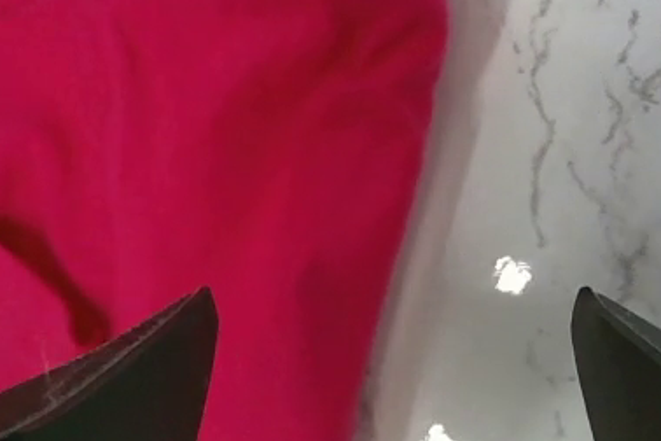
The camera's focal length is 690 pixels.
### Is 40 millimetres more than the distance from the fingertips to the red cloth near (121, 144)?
no

